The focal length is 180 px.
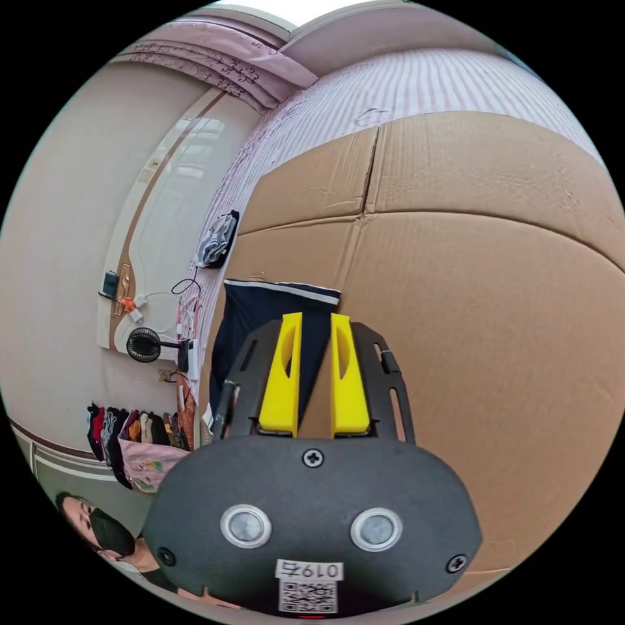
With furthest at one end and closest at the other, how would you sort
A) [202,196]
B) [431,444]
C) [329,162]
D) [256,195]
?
[202,196] → [256,195] → [329,162] → [431,444]

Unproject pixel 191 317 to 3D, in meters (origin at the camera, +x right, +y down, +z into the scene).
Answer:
(-0.810, 0.010, 1.092)

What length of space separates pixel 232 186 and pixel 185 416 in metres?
1.886

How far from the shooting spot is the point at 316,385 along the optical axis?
0.340 m

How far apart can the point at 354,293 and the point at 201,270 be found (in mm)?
1156

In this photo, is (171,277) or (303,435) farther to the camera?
(171,277)

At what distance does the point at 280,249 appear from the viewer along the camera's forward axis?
501 millimetres

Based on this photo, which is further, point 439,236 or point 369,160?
point 369,160

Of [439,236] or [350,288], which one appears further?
[350,288]

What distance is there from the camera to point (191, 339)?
1025 millimetres

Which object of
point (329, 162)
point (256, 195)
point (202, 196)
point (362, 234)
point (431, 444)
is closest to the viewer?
point (431, 444)

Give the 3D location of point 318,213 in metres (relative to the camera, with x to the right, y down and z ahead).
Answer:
(0.020, -0.258, 0.421)

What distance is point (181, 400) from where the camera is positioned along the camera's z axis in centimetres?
128.5

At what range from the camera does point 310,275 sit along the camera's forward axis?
0.401m

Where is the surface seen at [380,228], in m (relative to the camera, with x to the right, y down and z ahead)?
(0.128, -0.160, 0.300)

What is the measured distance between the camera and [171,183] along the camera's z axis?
3.236ft

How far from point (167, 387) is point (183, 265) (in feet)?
4.256

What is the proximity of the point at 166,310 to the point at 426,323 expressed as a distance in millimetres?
1637

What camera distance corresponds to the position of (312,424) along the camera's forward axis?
0.328 metres

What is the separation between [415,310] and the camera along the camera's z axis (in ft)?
0.796

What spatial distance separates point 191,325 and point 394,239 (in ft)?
4.074

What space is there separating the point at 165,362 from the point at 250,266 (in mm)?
1650

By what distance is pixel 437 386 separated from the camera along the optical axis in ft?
0.663
